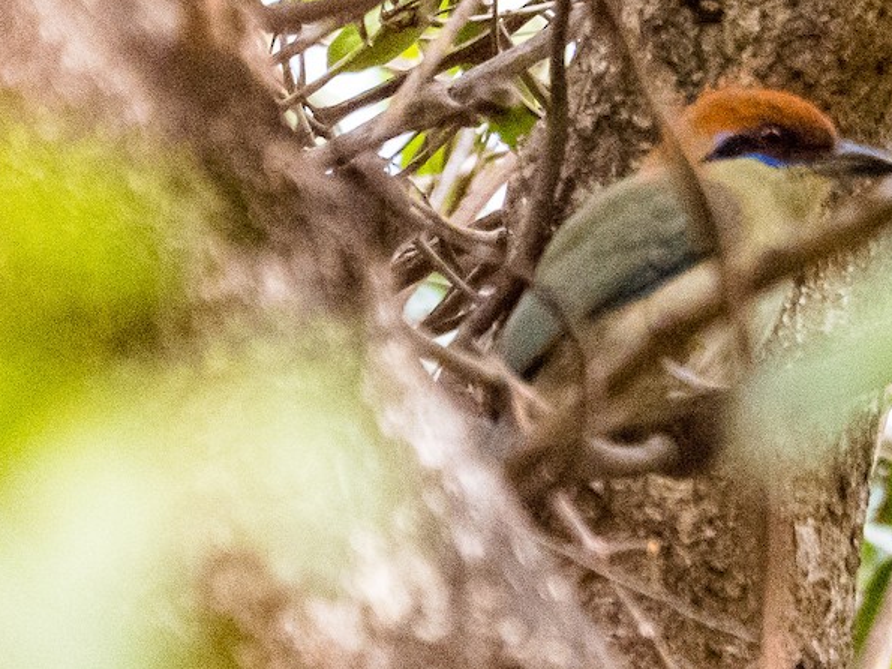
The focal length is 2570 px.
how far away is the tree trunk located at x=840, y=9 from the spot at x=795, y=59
1.7cm.
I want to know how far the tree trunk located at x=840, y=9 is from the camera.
67.7cm.
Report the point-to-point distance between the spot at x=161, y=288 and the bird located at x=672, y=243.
35.0cm.
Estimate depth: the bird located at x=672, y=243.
82.0cm.
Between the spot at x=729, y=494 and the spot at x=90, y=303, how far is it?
21.8cm.
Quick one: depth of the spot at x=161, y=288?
48.5cm.
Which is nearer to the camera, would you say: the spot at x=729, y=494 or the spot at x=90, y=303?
The spot at x=90, y=303.
